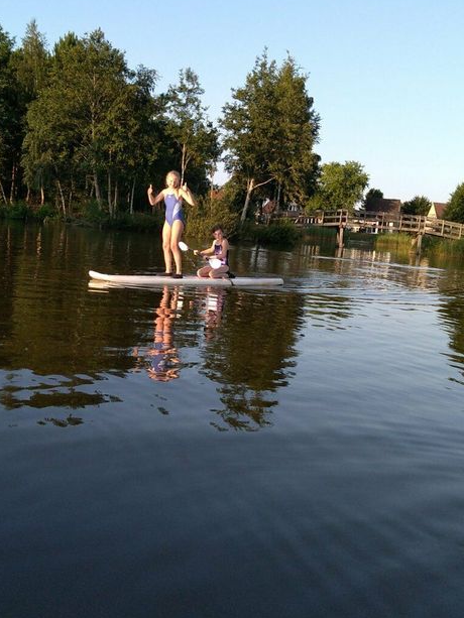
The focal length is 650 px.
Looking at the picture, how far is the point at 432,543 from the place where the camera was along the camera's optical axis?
3.50 metres

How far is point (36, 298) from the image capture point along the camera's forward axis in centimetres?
1080

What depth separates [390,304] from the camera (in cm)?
1449

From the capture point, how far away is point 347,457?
4.65 meters

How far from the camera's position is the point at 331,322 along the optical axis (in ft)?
36.7

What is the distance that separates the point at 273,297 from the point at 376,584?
11026 mm

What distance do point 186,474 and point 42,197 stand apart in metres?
60.4

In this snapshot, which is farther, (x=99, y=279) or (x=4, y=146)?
(x=4, y=146)

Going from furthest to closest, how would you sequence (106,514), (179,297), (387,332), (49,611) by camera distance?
(179,297)
(387,332)
(106,514)
(49,611)

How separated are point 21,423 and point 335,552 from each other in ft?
8.17

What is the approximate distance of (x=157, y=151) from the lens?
5568 centimetres

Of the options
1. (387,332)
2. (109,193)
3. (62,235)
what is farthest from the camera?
(109,193)

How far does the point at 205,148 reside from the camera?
2254 inches

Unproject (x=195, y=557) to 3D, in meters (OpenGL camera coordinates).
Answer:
(-0.18, -1.17, -3.12)

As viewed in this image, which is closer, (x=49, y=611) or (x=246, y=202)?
(x=49, y=611)

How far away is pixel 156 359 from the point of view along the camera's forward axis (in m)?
7.17

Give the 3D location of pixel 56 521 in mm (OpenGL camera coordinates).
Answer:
(-890, -1077, -3325)

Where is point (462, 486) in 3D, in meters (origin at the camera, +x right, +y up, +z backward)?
(1.50, -1.15, -4.34)

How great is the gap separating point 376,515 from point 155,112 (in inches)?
2259

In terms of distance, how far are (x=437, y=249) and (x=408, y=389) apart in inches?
2043

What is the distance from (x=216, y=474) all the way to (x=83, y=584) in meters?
1.42

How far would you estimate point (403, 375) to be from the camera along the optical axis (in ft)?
24.6

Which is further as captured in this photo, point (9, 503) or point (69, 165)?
point (69, 165)
